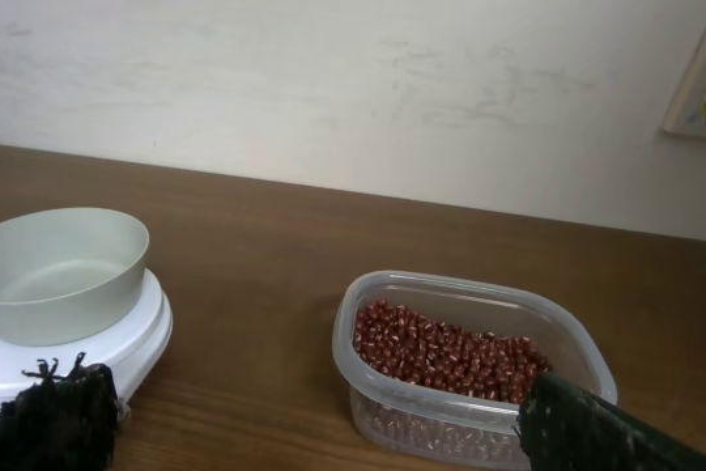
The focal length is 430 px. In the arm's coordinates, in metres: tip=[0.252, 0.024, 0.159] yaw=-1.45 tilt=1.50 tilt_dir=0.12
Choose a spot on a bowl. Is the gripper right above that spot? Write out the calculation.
Bowl: at (43, 274)
Spot straight below the gripper: below the picture
Gap right in the picture ≈ -0.213 m
Gap up in the picture ≈ 0.204 m
Picture right, in the arm's axes = (cos(yaw), sin(yaw)) = (cos(-1.45), sin(-1.45)) = (0.121, -0.993)
Picture up, in the arm's axes = (-sin(yaw), cos(yaw)) = (0.993, 0.121)
Move = gap right × picture right + gap up × picture up = -0.213 × (0.121, -0.993) + 0.204 × (0.993, 0.121) = (0.177, 0.236) m
Goal = tip + move = (0.252, 0.024) + (0.177, 0.236) = (0.429, 0.260) m
Length of the move = √(0.177² + 0.236²) = 0.295 m
Lined up (within 0.02 m)? 0.295 ≥ 0.02, so no
